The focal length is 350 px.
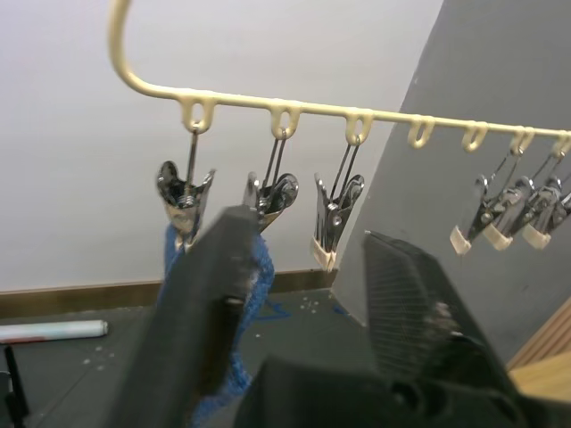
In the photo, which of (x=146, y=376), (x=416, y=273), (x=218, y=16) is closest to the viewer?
(x=146, y=376)

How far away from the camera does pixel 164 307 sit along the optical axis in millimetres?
65

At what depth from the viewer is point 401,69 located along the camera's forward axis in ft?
2.686

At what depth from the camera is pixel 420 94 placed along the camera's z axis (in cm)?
88.0

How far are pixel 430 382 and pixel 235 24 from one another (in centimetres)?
69.5

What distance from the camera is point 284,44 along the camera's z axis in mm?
686

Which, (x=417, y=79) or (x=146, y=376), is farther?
(x=417, y=79)

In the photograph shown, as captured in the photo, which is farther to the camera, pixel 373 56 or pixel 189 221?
pixel 373 56

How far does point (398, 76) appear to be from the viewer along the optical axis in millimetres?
828

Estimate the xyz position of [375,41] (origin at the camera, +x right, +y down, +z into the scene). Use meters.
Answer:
(0.198, -0.389, 0.760)

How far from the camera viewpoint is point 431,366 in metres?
0.071

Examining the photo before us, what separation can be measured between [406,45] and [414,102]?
160 millimetres

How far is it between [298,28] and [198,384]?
0.741m

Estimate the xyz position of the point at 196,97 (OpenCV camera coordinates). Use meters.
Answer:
(-0.040, -0.053, 0.153)

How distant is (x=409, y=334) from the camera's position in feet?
0.250

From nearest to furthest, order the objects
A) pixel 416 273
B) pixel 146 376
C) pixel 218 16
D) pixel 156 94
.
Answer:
pixel 146 376 < pixel 416 273 < pixel 156 94 < pixel 218 16

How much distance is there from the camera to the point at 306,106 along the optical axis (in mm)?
178

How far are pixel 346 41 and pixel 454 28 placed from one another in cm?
27.0

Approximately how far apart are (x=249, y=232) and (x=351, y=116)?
0.448 ft

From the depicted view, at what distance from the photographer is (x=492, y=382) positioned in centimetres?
6.4

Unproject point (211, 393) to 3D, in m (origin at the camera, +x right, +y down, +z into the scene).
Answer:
(-0.014, 0.035, 0.067)

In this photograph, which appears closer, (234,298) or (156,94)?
(234,298)
